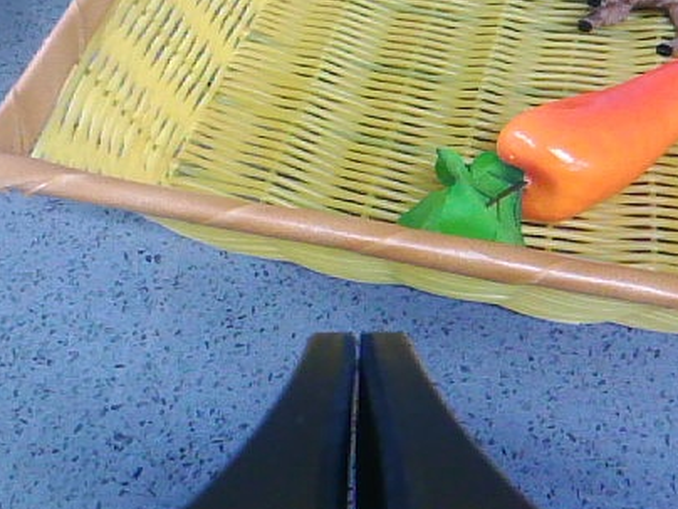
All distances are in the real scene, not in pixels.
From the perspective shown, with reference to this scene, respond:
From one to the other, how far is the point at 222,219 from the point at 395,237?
0.157 feet

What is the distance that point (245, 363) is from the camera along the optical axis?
0.292m

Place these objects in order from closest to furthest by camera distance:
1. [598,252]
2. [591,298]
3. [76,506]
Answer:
[591,298]
[76,506]
[598,252]

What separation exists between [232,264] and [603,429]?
14.3cm

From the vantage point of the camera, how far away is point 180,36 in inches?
12.70

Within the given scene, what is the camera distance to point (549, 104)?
0.953 feet

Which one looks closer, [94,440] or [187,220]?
[187,220]

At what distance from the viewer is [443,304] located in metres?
0.300

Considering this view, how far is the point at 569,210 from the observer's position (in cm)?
28.6

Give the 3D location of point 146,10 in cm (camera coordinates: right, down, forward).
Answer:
(-7.2, -9.1, 30.5)

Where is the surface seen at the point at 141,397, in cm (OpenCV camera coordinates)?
(-6.7, 4.8, 28.6)

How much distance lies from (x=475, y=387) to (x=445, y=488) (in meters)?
0.210

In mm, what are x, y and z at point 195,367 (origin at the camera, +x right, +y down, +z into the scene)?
(-50, 39, 292)

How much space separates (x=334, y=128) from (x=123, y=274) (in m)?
0.100

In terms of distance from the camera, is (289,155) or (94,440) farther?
(289,155)

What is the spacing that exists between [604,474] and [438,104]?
156mm

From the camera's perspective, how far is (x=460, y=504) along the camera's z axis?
0.243ft

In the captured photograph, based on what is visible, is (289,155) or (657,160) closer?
(657,160)

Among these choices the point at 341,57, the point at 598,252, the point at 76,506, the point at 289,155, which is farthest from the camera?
the point at 341,57

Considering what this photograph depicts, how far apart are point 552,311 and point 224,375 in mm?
113

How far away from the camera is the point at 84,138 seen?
0.277 meters

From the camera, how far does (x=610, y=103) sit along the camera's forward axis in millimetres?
294

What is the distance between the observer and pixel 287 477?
0.078 metres
